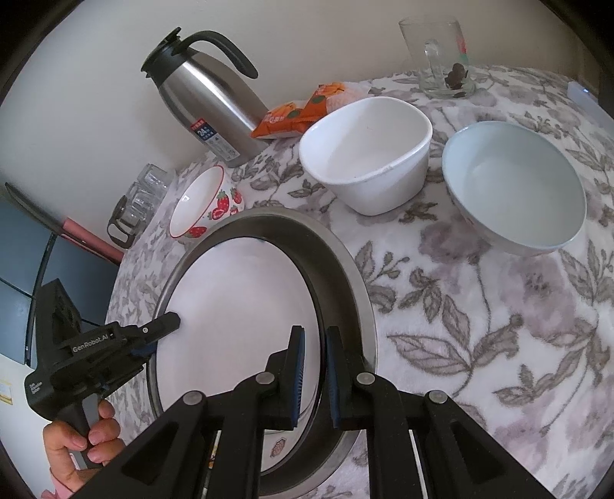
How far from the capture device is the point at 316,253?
140 mm

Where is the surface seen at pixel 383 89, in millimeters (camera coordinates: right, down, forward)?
(112, -283, 275)

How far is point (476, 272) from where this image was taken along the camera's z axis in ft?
0.46

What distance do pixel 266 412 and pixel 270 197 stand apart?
0.26m

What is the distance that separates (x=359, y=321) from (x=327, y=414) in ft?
0.17

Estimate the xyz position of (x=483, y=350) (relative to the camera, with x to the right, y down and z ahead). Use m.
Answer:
(0.114, 0.053, 0.119)

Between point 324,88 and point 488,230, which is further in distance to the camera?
point 324,88

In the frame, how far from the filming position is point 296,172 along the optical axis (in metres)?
0.28

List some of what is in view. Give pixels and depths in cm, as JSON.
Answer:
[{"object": "steel tray", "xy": [345, 276], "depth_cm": 12.5}, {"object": "white plate", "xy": [238, 326], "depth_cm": 17.4}]

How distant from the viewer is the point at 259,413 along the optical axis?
6.3 cm

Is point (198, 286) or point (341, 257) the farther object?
point (198, 286)

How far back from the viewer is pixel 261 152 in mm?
352

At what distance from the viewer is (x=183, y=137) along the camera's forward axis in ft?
1.59

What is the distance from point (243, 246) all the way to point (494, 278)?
0.614 ft

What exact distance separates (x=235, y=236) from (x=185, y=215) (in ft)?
0.62

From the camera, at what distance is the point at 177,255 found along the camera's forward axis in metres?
0.36

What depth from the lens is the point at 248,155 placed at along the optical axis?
35.1cm

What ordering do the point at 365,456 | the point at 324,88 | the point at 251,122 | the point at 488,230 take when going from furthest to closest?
1. the point at 251,122
2. the point at 324,88
3. the point at 365,456
4. the point at 488,230
